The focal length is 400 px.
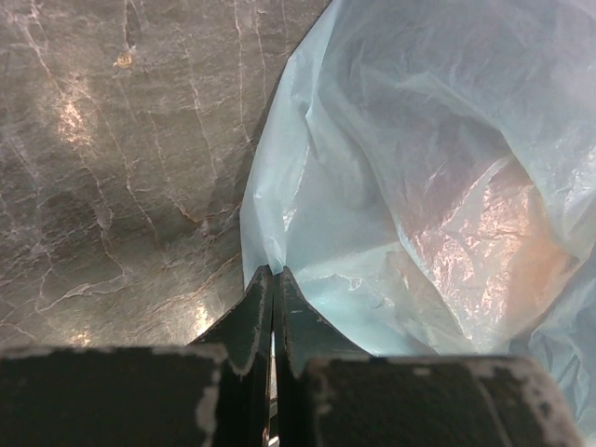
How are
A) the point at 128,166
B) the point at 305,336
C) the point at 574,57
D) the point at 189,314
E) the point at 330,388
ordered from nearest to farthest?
the point at 330,388 < the point at 305,336 < the point at 128,166 < the point at 189,314 < the point at 574,57

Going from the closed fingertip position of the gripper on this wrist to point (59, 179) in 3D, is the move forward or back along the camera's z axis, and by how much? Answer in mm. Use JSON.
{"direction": "back", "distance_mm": 51}

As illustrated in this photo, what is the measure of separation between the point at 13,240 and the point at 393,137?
0.138m

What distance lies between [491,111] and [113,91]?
156 mm

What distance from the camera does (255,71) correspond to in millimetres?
129

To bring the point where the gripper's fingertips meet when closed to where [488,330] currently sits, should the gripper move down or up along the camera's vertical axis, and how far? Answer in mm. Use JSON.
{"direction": "down", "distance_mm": 30}

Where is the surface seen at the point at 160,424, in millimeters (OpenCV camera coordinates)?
(-10, 15, 29)

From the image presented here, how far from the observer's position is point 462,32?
172 mm

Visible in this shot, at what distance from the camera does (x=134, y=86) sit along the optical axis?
0.340 ft

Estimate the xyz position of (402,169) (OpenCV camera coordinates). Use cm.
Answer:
(4.4, -2.3, 17.4)

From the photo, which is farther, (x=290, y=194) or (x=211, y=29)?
(x=290, y=194)

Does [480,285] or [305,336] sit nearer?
[305,336]

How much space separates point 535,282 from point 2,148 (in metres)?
0.216

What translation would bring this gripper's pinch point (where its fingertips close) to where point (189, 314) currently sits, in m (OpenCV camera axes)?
(-0.031, 0.015, -0.001)

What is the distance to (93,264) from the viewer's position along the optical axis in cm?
11.3

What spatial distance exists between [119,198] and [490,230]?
0.530 feet

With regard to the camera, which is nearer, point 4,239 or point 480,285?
point 4,239

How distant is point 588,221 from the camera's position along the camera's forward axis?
0.203 meters

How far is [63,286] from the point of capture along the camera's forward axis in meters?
0.109

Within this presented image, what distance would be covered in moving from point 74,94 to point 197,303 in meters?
0.084

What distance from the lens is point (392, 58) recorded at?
0.162 meters

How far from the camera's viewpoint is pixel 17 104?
0.086 metres

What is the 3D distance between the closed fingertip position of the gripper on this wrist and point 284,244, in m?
0.014

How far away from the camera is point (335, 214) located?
16.7 cm

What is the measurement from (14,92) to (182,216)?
2.27 inches

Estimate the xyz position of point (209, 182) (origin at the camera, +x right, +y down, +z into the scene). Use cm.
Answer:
(-3.0, -1.4, 13.2)

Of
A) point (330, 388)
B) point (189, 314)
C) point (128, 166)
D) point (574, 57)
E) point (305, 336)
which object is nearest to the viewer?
point (330, 388)
